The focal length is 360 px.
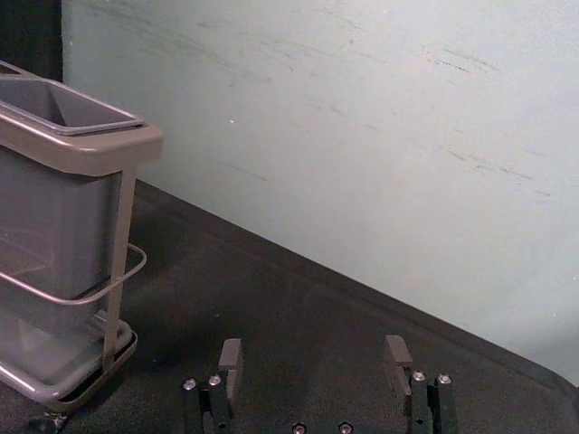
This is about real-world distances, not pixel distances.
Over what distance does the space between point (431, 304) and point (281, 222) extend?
354mm

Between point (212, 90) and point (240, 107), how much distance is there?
67 mm

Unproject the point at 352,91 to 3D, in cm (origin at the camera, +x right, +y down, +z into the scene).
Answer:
(11.3, -22.5, 63.2)

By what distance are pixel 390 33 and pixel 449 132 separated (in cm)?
19.1

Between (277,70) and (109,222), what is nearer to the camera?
(109,222)

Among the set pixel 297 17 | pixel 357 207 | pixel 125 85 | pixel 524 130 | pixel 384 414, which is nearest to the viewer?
pixel 384 414

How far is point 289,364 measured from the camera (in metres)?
0.29

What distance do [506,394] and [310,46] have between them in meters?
0.58

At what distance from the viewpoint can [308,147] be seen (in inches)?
27.24

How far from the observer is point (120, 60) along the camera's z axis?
29.48 inches

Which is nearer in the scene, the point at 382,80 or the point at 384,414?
the point at 384,414

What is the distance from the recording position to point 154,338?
0.882 ft

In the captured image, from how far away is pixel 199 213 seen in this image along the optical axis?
16.75 inches

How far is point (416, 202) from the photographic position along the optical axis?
0.67 meters

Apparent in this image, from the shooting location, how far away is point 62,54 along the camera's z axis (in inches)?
30.90

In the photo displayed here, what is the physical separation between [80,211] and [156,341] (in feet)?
0.48

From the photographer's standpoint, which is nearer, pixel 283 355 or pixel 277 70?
pixel 283 355

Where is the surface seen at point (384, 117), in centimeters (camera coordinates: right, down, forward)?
(17.0, -17.7, 63.0)

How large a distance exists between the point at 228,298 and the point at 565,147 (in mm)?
580

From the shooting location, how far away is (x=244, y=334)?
299mm

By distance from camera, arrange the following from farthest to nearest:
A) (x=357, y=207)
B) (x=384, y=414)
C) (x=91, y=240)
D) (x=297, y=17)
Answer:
1. (x=357, y=207)
2. (x=297, y=17)
3. (x=384, y=414)
4. (x=91, y=240)

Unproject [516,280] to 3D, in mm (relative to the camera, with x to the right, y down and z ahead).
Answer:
(425, 118, 661)

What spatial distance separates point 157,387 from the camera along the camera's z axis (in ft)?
0.78
